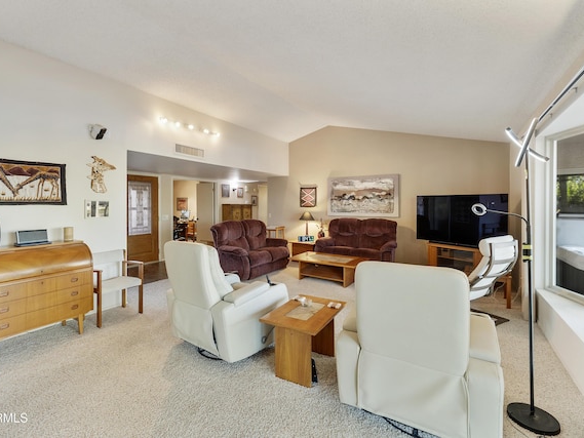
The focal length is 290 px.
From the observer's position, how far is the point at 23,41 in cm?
279

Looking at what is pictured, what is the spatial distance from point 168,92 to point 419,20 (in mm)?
3494

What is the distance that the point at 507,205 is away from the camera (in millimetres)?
4529

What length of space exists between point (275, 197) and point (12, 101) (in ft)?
18.2

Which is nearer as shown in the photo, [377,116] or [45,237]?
[45,237]

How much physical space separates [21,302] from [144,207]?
398cm

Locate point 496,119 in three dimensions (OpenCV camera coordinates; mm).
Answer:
(2494, -1221, 3682)

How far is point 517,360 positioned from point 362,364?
177cm

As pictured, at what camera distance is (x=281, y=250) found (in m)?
5.84

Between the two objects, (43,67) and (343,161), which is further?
(343,161)

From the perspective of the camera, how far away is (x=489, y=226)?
4.51 m

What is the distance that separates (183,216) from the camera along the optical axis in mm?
9977

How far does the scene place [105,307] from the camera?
3.65 meters

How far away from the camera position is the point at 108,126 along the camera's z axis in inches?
142

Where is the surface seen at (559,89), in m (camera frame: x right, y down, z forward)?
(2.00, -0.97, 2.27)

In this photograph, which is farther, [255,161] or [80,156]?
[255,161]

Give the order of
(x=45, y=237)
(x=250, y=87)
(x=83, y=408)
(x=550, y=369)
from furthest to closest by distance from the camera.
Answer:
(x=250, y=87)
(x=45, y=237)
(x=550, y=369)
(x=83, y=408)

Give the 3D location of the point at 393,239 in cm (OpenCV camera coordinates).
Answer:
(198, 40, 581)

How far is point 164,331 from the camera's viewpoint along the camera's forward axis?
3040mm

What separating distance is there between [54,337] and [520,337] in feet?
15.3

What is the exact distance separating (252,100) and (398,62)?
2820 mm

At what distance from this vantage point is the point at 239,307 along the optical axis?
234 centimetres

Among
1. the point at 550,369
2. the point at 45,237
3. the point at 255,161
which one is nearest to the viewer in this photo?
the point at 550,369
